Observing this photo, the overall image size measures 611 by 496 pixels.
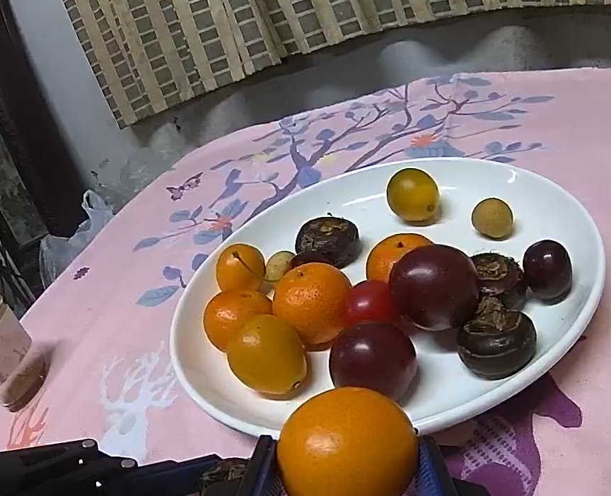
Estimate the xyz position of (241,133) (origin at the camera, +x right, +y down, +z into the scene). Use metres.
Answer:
(-0.114, -0.205, 0.749)

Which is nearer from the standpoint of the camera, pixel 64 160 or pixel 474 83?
pixel 474 83

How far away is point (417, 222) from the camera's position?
310mm

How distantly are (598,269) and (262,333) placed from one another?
0.163m

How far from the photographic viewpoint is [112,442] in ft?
0.794

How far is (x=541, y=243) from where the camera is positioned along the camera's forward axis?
0.195 m

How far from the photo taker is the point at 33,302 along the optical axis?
183.1 centimetres

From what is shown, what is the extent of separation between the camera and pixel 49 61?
1333mm

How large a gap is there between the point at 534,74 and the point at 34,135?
1586mm

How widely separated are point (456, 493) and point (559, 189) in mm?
221

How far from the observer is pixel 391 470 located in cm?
9.8

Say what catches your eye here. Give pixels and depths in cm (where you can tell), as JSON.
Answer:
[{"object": "orange", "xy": [346, 453], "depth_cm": 9.8}, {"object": "white plate", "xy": [452, 397]}]

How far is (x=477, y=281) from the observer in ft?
0.608

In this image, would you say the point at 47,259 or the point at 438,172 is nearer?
the point at 438,172

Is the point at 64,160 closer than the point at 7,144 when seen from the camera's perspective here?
No

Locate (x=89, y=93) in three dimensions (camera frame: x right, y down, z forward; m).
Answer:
(-0.777, -0.590, 1.373)

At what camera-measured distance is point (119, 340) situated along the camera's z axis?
13.57 inches

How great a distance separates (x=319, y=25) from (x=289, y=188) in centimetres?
61.7
